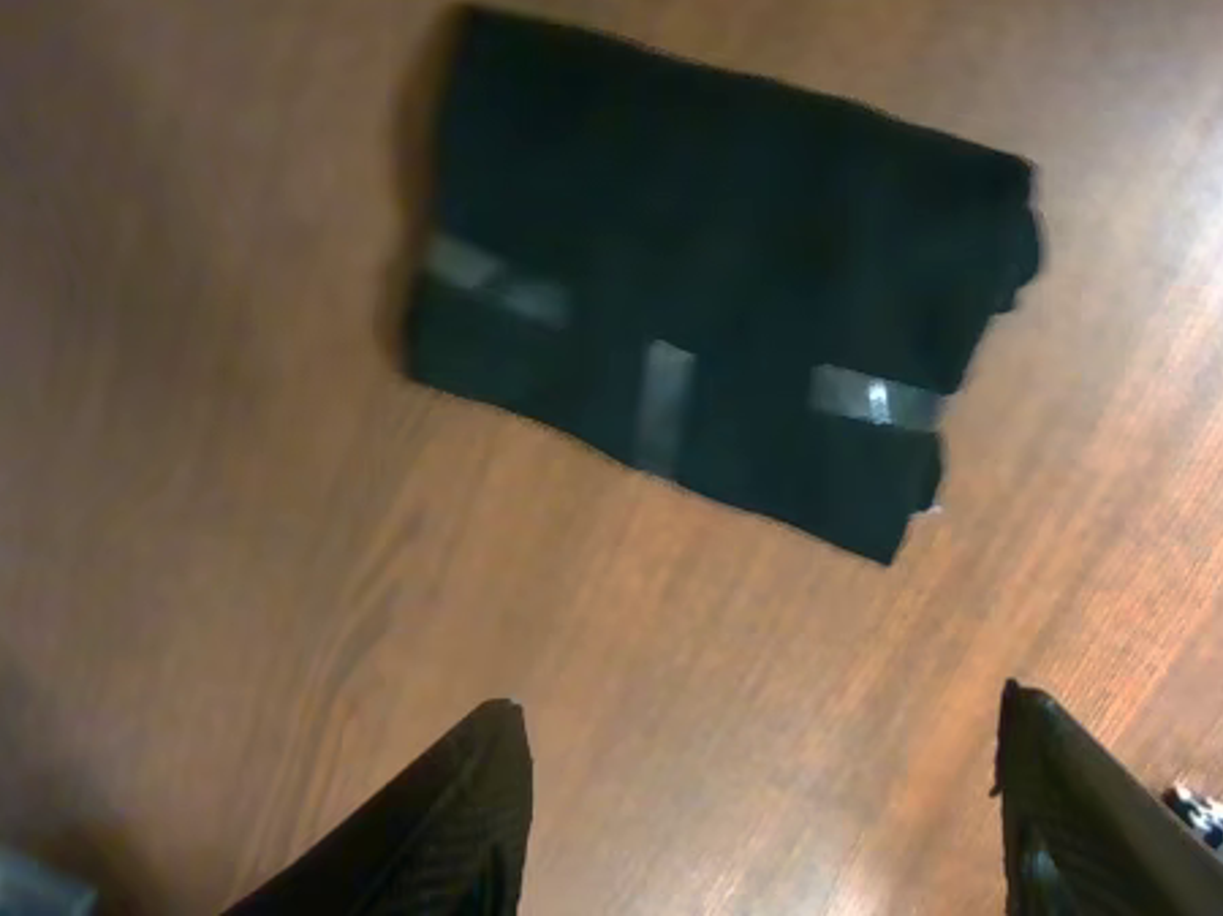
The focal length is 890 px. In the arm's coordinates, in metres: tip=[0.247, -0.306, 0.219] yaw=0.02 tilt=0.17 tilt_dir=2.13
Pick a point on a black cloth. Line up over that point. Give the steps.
Black cloth: at (713, 213)
Spot straight below the gripper: (783, 378)
Gap right in the image ≈ -0.022 m
Gap up in the image ≈ 0.047 m
Image right, in the arm's axes = (cos(yaw), sin(yaw)) = (cos(0.02), sin(0.02)) = (1.000, 0.020)
Image up, in the arm's axes = (-sin(yaw), cos(yaw)) = (-0.020, 1.000)
Move = gap right · image right + gap up · image up = -0.022 · (1.000, 0.020) + 0.047 · (-0.020, 1.000) = (-0.023, 0.047) m
New position = tip + move = (0.247, -0.306) + (-0.023, 0.047) = (0.224, -0.259) m
Length of the move = √((-0.023)² + 0.047²) = 0.052 m
Lined up to begin with (within 0.02 m)? 0.052 ≥ 0.02, so no
